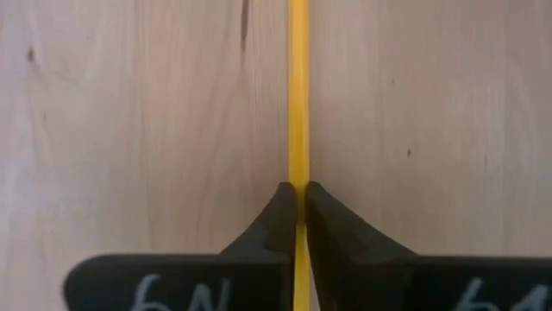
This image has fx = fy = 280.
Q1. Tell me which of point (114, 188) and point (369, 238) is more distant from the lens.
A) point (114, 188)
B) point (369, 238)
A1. A

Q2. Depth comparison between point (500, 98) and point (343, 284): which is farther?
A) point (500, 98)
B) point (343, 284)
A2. A

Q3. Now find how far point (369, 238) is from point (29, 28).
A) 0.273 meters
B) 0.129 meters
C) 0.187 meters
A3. B

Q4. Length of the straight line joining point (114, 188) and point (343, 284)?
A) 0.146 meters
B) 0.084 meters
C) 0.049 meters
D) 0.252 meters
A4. B

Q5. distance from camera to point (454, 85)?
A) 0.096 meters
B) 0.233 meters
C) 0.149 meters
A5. A

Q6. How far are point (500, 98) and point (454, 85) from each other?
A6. 0.017 meters

